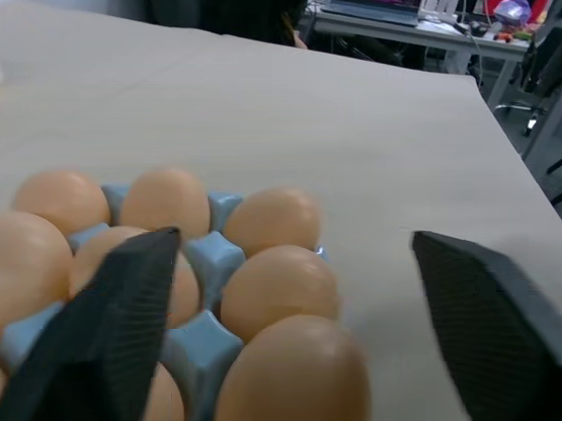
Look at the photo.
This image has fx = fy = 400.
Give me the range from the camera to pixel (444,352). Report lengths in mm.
84 millimeters
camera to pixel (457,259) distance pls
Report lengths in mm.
83 millimeters
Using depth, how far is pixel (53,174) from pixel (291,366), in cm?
13.2 centimeters
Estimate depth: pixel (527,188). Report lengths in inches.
13.4 inches
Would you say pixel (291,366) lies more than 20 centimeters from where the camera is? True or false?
False
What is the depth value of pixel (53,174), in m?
0.166 meters
